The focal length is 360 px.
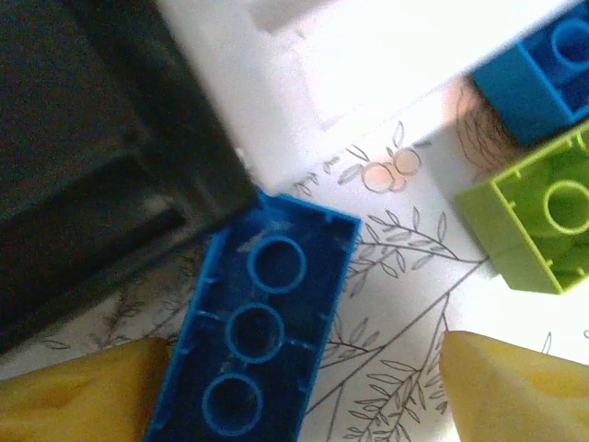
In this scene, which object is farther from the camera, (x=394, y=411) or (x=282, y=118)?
(x=394, y=411)

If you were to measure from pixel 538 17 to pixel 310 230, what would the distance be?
0.253 ft

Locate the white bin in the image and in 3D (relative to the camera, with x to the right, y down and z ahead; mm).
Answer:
(367, 55), at (14, -32, 69)

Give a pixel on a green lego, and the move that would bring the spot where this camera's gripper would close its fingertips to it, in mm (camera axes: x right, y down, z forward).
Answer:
(543, 216), offset (58, -35, -7)

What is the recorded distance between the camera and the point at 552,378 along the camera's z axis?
0.07m

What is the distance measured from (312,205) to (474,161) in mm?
55

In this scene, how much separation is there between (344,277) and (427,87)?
5.0 cm

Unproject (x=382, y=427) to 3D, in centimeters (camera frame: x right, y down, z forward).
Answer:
(2.4, 5.7, 9.9)

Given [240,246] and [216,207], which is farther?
[240,246]

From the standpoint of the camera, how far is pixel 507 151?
111mm

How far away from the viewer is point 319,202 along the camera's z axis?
4.18 inches

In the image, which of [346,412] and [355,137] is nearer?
[355,137]

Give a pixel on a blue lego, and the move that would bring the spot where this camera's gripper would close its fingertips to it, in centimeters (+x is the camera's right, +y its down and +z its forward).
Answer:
(262, 331), offset (-1.1, -0.4, 0.4)

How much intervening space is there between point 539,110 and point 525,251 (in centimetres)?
3.9

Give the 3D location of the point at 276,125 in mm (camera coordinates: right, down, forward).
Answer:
(-4, -18, 66)

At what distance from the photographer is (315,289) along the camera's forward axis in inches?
4.00

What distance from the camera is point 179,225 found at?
7.1 centimetres

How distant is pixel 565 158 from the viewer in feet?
0.30

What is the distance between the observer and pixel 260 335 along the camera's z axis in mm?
97

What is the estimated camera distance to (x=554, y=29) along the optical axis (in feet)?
0.30
